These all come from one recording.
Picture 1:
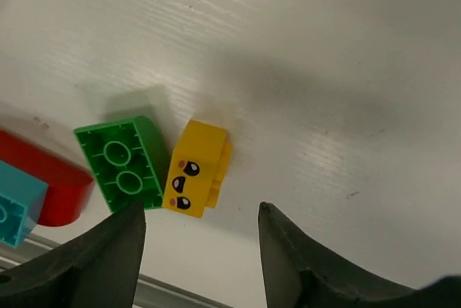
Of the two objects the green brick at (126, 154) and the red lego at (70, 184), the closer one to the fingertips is the green brick.
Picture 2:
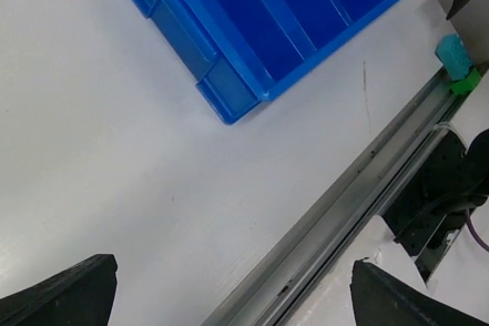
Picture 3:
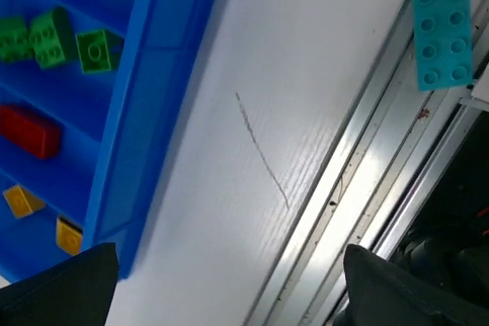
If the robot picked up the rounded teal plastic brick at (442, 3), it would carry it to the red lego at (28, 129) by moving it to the left in the frame.
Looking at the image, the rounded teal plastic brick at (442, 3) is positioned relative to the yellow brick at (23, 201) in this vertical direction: up.
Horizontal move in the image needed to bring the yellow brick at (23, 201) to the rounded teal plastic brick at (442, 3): right.
